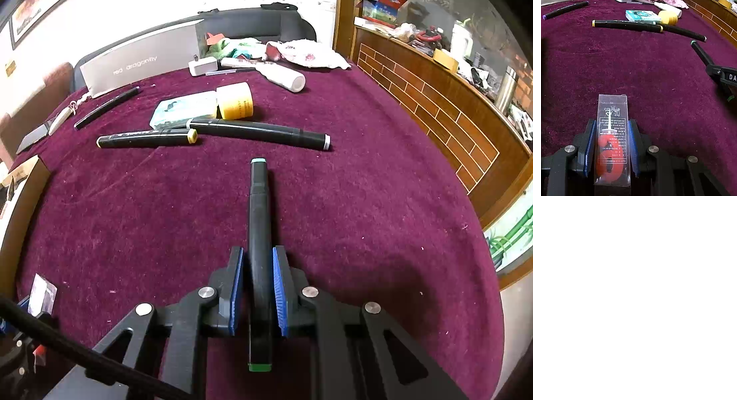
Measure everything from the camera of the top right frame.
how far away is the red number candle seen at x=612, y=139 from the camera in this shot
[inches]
3.9 inches
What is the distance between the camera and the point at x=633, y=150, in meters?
0.085 meters
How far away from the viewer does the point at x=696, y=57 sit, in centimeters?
23.4 centimeters
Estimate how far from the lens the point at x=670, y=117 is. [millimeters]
148 millimeters
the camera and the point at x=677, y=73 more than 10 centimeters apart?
Yes
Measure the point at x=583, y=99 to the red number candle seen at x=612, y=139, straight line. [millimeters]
61 millimeters
